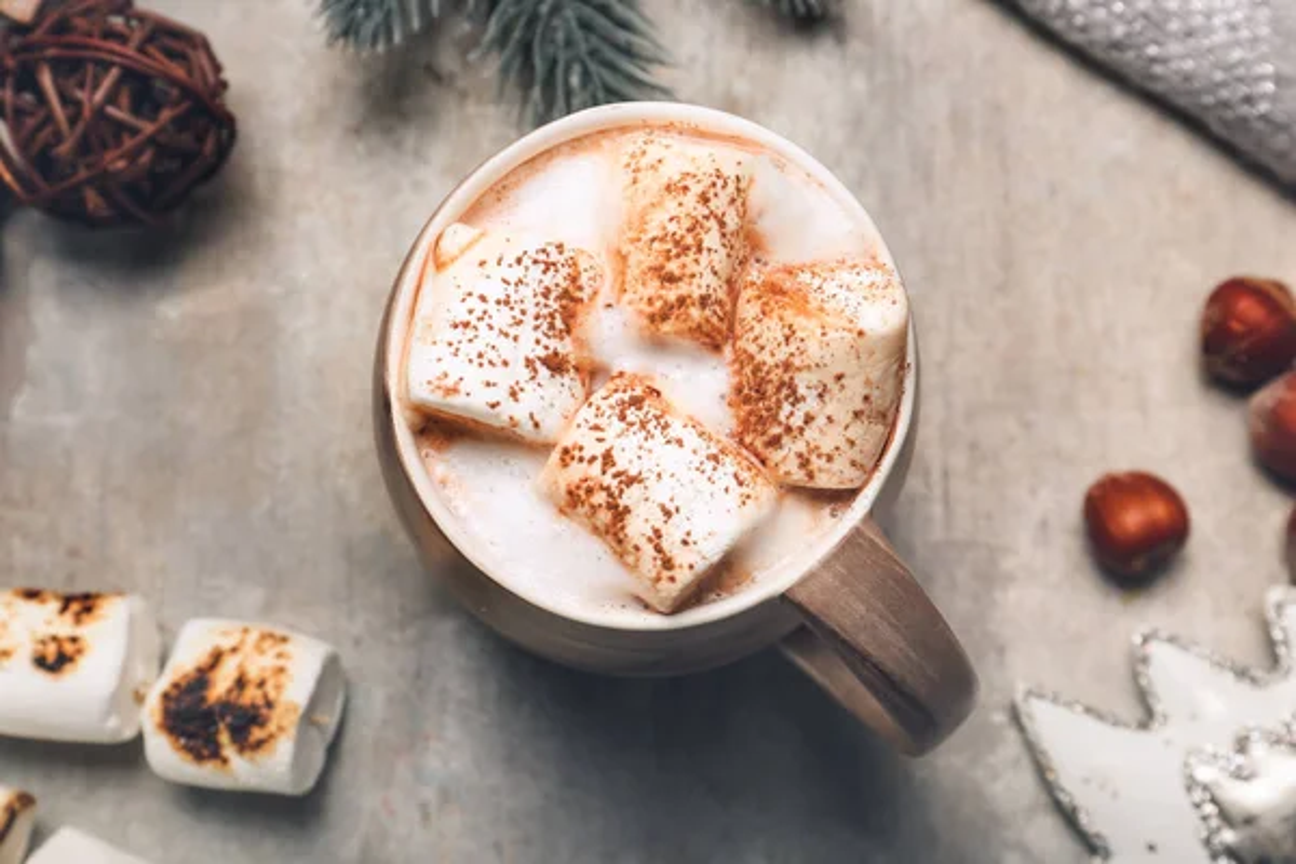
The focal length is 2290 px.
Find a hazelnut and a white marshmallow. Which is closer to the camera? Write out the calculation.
Hazelnut: at (1135, 523), depth ≈ 45.9 cm
White marshmallow: at (655, 487), depth ≈ 37.1 cm
Comparison: 37.1 < 45.9
Answer: white marshmallow
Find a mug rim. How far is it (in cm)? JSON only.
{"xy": [469, 197], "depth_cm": 39.2}
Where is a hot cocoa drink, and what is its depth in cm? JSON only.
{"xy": [653, 372], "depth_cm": 38.3}
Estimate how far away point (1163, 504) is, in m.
0.461
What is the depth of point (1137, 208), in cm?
48.7
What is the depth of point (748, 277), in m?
0.389
